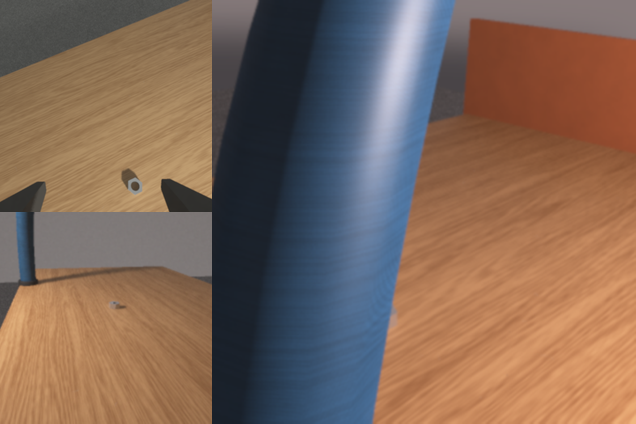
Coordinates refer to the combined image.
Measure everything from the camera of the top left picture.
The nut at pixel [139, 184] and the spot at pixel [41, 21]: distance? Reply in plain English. In the real scene, the nut at pixel [139, 184] and the spot at pixel [41, 21] are separated by 259.3 cm, point to point.
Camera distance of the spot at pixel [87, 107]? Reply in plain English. The spot at pixel [87, 107] is at a depth of 49.9 cm.
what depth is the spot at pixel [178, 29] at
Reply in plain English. Along the camera's viewing axis, the spot at pixel [178, 29] is 64.4 cm out.
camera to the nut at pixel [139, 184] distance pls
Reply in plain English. The z-distance from the camera to the nut at pixel [139, 184] is 36.8 cm.
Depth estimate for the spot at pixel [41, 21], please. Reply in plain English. Along the camera's viewing axis, the spot at pixel [41, 21] is 225.8 cm out.
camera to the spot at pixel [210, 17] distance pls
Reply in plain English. The estimated depth of the spot at pixel [210, 17] from the camera is 66.3 cm.
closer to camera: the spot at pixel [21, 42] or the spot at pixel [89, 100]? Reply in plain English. The spot at pixel [21, 42] and the spot at pixel [89, 100] differ in depth, and the closer of them is the spot at pixel [89, 100].
